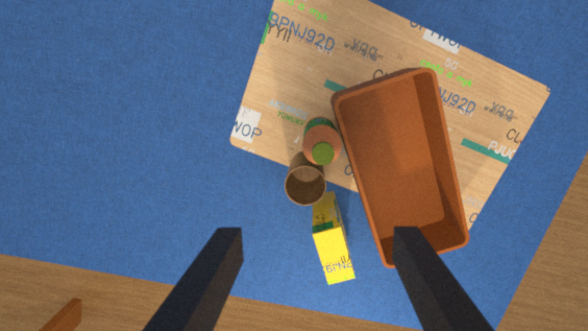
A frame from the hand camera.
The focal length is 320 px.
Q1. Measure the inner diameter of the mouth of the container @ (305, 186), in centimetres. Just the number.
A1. 6

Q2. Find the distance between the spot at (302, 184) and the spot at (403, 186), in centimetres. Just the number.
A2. 19

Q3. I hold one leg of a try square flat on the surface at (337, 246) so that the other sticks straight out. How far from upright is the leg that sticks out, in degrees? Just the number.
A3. 0

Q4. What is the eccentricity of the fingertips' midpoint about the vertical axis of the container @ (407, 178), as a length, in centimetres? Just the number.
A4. 17

